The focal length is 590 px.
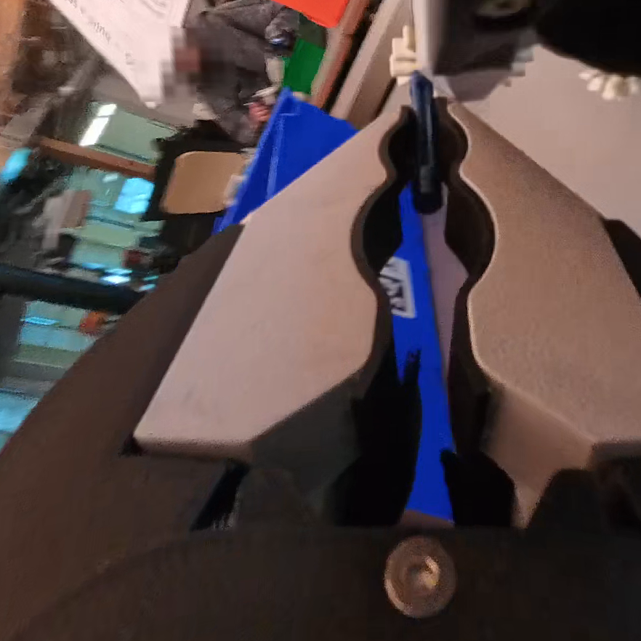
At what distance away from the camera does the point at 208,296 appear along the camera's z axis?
0.087m

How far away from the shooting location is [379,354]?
76 millimetres

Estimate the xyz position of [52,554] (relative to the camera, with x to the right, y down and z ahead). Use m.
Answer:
(-0.023, 0.019, 0.067)

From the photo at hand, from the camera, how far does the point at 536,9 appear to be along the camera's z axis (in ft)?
0.181

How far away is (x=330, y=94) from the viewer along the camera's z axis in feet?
6.133

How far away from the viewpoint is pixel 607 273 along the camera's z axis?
3.13 inches

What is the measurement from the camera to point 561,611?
0.052 meters

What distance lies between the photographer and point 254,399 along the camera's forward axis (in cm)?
7.5

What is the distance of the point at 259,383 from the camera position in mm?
76

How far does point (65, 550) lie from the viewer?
0.067m
